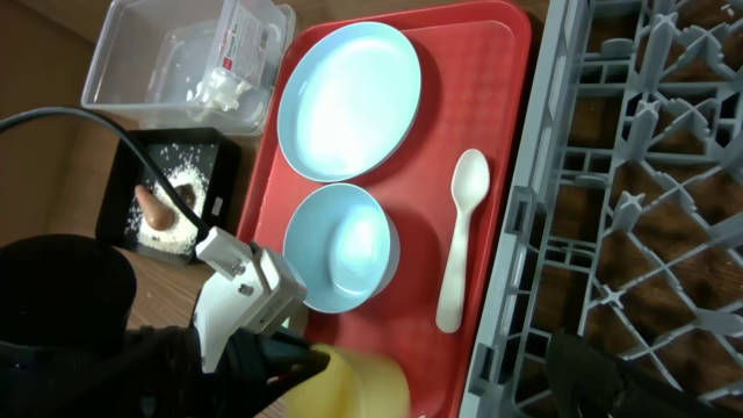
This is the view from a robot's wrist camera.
- lateral delta fingertips to the pale blue bowl near [343, 250]
Report lengths in millimetres. Just the number. Count left as positive.
= 28
- Measured only along the gripper's pointing direction, how far away from the fingertips is the pale blue bowl near [343, 250], in millimetres? Just the number.
= 265
